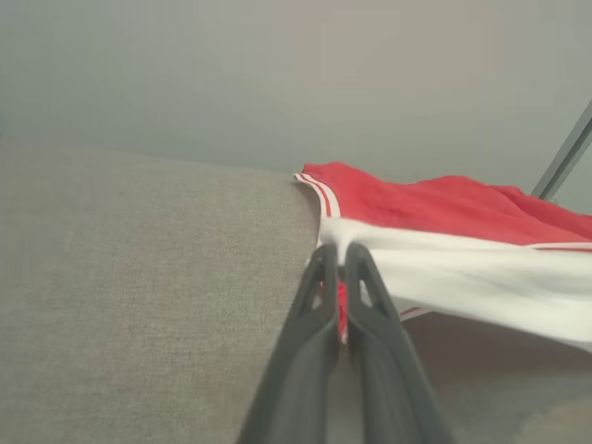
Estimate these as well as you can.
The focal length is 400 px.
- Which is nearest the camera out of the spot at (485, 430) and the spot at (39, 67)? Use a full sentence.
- Looking at the spot at (485, 430) and the spot at (39, 67), what sits nearer the lens is the spot at (485, 430).
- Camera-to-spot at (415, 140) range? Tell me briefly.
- The spot at (415, 140) is at a depth of 680 millimetres.
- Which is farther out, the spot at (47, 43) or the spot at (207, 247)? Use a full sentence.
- Measured from the camera, the farther of the spot at (47, 43) and the spot at (207, 247) is the spot at (47, 43).
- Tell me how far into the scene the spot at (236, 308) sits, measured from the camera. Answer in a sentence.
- The distance between the camera and the spot at (236, 308) comes out to 219 millimetres.
